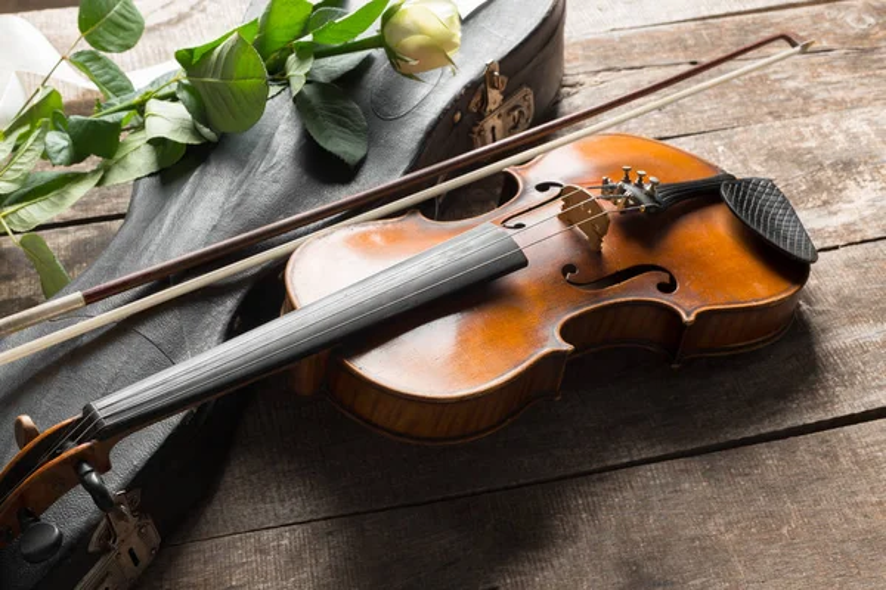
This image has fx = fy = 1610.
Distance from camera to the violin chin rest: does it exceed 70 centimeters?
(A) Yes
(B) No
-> A
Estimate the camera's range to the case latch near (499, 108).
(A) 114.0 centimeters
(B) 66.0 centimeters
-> A
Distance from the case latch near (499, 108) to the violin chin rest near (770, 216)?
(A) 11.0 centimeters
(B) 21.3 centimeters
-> B
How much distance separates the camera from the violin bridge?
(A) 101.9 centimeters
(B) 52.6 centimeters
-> A
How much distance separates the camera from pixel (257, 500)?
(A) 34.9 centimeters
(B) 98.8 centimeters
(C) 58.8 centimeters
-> B
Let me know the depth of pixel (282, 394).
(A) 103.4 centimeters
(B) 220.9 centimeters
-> A
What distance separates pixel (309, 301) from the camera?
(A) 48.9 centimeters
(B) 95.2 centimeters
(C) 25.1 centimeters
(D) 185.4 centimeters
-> B
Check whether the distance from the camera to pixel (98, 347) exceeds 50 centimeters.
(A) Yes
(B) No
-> A
